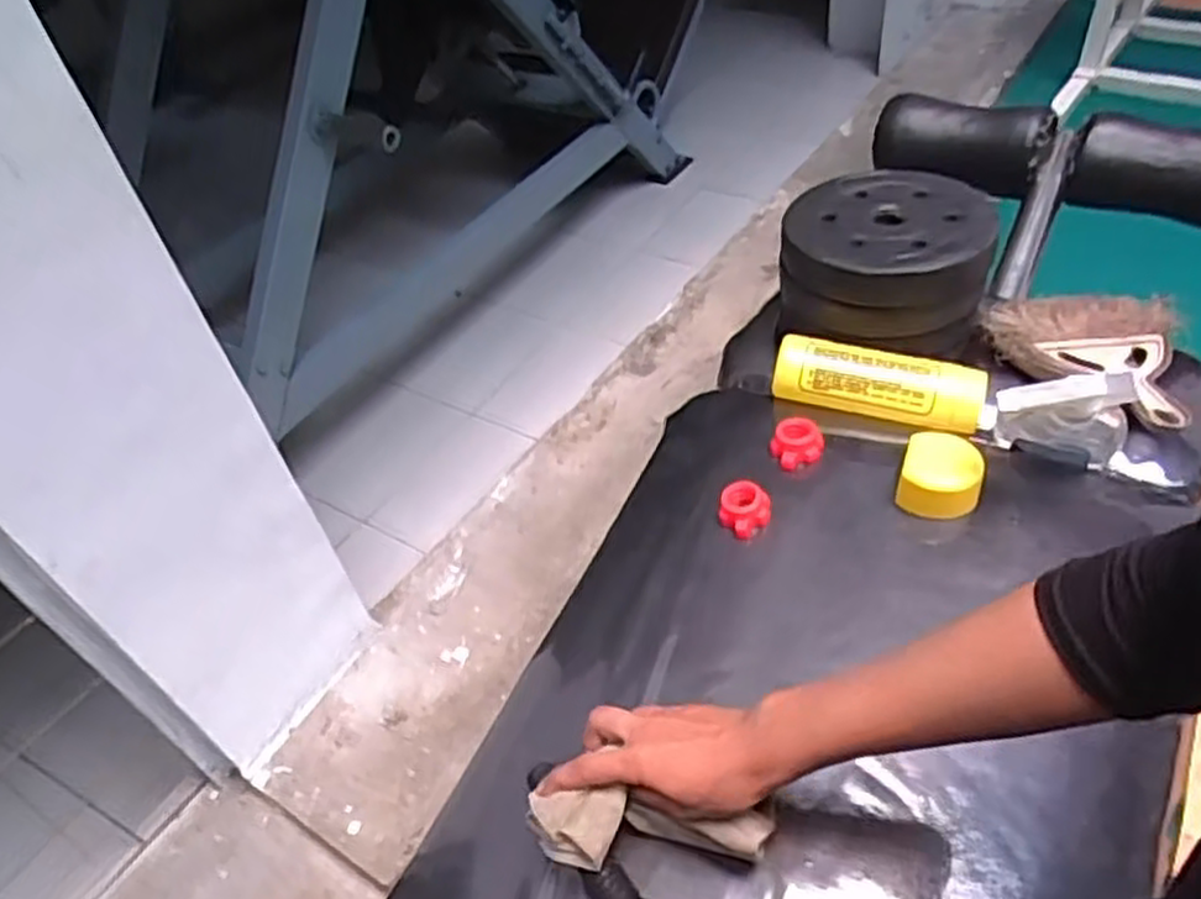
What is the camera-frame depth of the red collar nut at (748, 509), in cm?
71.7
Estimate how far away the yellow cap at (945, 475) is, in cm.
69.7
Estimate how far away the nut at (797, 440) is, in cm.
75.9
